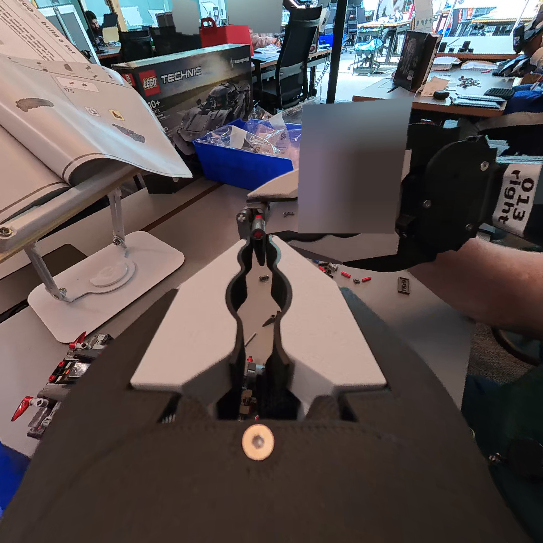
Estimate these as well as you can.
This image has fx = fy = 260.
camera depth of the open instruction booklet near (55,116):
28 cm.
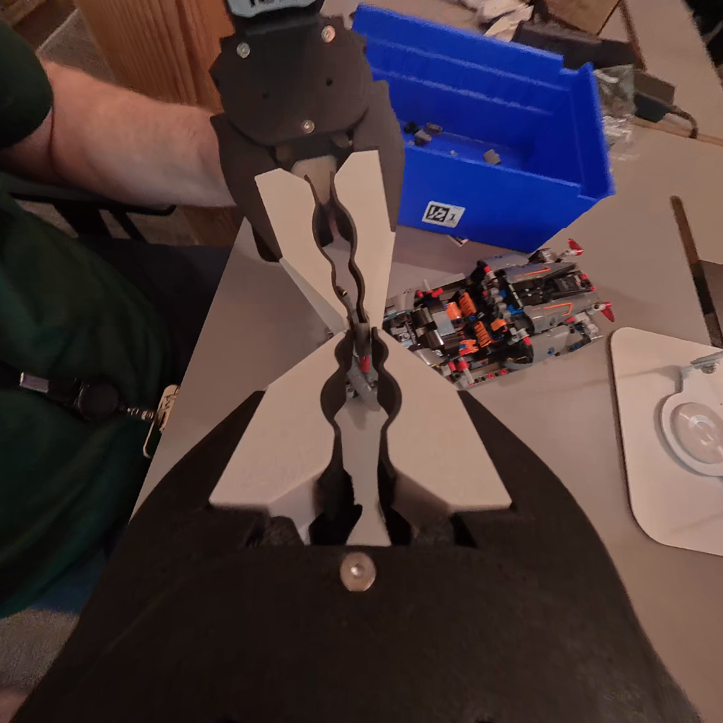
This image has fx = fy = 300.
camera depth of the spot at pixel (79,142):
26 cm.
